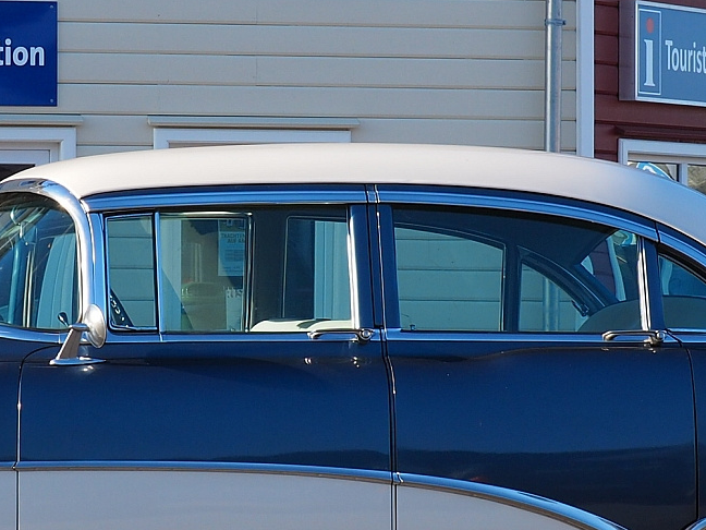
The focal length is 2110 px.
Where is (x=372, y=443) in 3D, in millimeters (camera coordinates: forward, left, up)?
(6602, -59, -556)

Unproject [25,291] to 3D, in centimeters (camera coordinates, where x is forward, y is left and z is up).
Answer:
(672, 105, -9)

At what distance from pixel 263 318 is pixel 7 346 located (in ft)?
2.70

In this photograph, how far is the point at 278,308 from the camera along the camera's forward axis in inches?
267

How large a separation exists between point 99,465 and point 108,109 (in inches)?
251

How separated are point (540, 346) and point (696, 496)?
69cm

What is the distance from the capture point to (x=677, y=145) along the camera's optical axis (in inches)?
557

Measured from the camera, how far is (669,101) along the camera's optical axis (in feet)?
45.6

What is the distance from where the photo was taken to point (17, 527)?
6.36m

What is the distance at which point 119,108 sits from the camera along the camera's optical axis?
1259 cm

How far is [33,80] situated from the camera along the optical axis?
40.7ft

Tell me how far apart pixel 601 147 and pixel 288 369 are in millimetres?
7231

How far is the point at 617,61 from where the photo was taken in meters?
13.6

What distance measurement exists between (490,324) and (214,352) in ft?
3.03

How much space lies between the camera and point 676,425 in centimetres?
685

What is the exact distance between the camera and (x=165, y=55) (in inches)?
498

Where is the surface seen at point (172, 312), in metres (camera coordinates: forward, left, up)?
(6.67, 0.57, -0.15)
